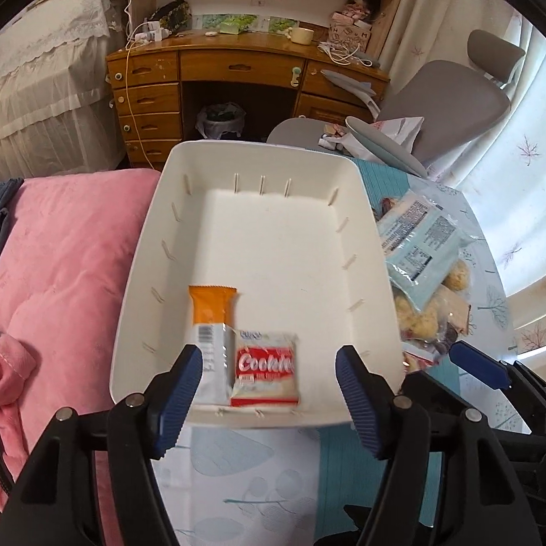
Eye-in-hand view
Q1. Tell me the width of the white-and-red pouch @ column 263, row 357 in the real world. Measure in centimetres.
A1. 6.2 cm.

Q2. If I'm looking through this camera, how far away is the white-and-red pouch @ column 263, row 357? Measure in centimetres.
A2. 26.1 cm.

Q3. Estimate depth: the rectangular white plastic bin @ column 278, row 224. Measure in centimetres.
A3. 35.5 cm.

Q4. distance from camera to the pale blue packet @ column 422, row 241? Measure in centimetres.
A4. 28.8 cm.

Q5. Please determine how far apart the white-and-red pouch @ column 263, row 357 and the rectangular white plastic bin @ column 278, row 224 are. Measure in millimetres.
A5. 186 mm.

